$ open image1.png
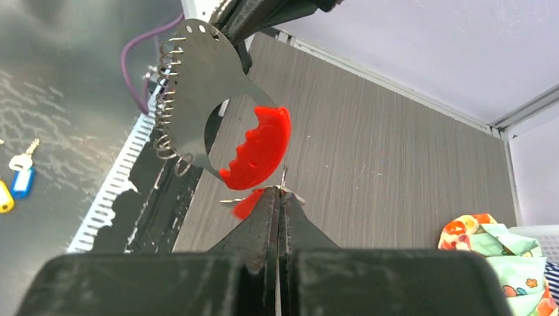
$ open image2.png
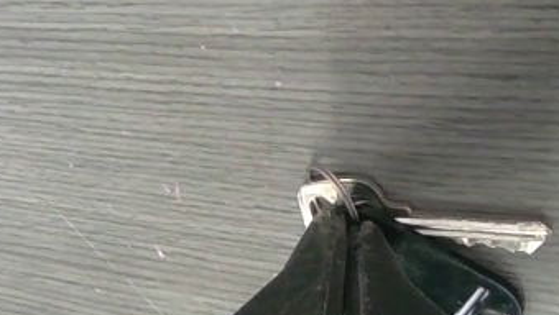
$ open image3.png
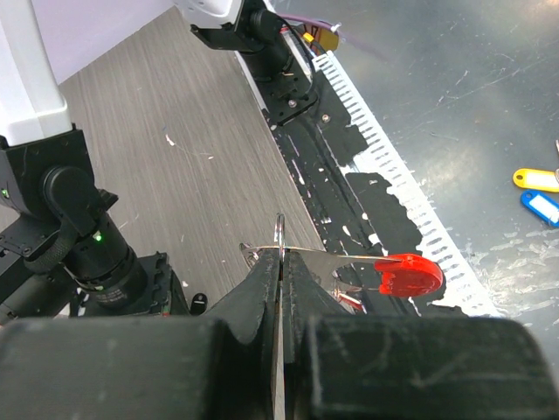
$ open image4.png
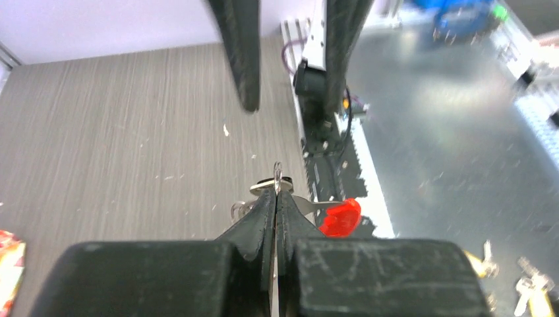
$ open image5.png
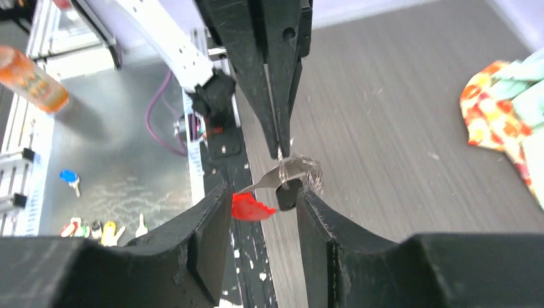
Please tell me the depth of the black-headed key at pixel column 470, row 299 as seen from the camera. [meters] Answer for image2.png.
0.146 metres.
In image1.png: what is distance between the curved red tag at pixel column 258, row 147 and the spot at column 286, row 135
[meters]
0.019 metres.
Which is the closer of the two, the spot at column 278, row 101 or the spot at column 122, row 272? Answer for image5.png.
The spot at column 122, row 272.
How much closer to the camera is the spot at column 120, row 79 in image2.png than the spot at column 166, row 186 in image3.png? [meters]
0.406 metres.
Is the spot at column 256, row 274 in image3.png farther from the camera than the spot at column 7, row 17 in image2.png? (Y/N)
N.
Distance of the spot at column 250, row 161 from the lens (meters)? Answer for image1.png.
0.195 metres.
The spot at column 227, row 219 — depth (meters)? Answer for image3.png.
0.512 metres.
